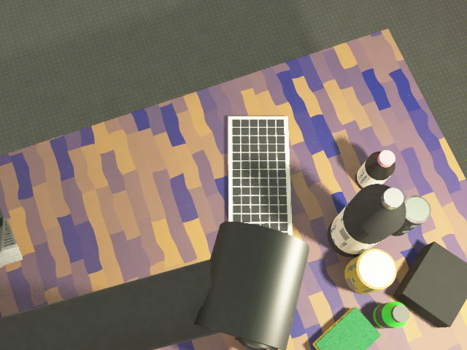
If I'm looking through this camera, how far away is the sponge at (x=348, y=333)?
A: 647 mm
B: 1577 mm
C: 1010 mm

C

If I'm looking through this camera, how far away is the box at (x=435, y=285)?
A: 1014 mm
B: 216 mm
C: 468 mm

A

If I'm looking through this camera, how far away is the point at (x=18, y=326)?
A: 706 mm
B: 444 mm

B

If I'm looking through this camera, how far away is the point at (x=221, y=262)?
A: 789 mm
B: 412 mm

B

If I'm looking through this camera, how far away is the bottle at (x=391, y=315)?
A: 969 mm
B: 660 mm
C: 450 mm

A

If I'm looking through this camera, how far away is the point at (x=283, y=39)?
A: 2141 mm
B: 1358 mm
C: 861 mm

A

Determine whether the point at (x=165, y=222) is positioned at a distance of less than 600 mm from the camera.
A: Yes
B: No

B

